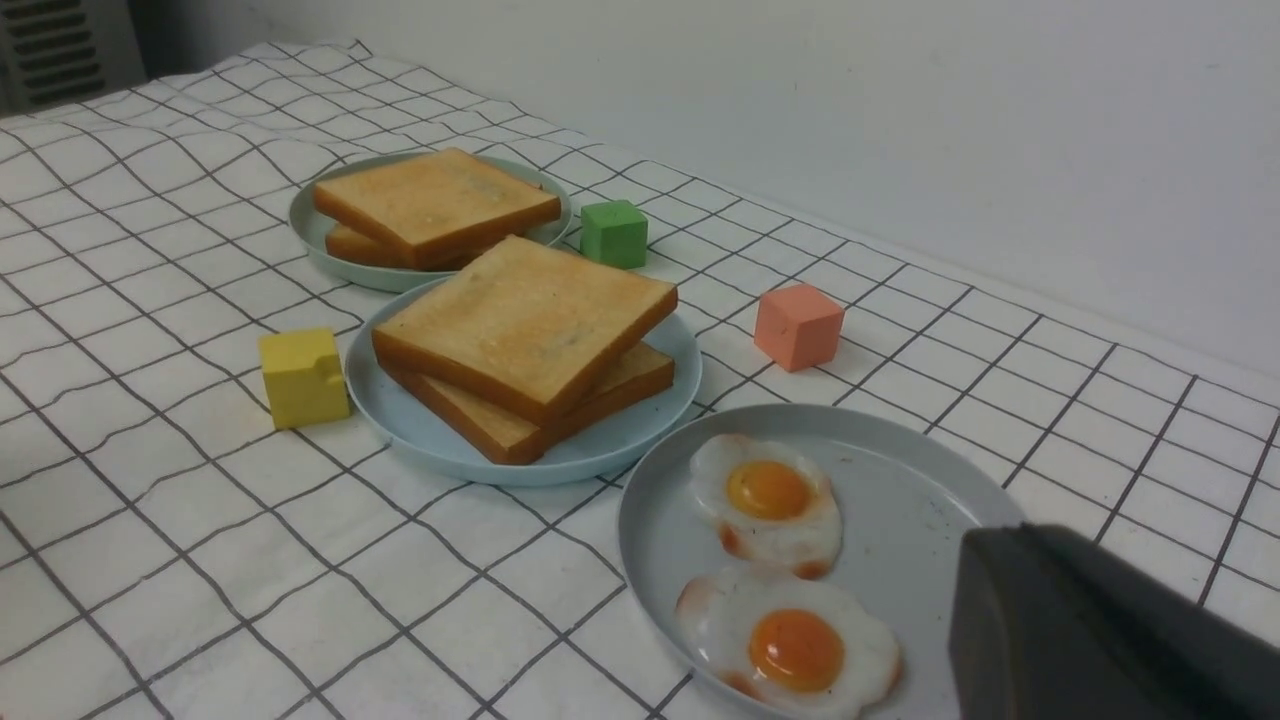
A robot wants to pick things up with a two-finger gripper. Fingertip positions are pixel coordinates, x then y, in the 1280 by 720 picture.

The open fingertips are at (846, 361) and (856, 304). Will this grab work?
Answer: No

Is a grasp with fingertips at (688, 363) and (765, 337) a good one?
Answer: No

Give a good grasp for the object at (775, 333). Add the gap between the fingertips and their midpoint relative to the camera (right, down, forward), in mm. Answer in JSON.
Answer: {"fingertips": [[749, 324], [834, 362]], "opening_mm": 58, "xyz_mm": [77, -20, 532]}

